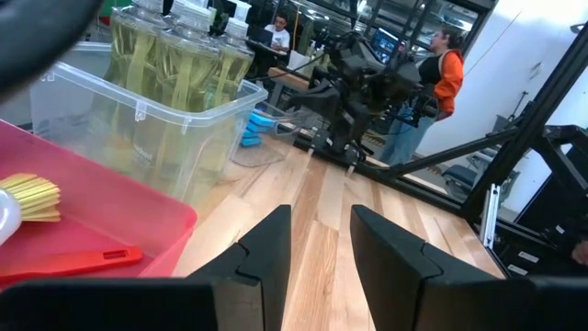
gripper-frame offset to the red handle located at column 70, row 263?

Left by 204 mm; down by 107 mm; forward by 112 mm

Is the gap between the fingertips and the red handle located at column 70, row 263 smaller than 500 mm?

Yes

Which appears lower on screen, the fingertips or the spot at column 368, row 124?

The fingertips

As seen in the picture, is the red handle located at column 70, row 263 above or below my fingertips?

Below

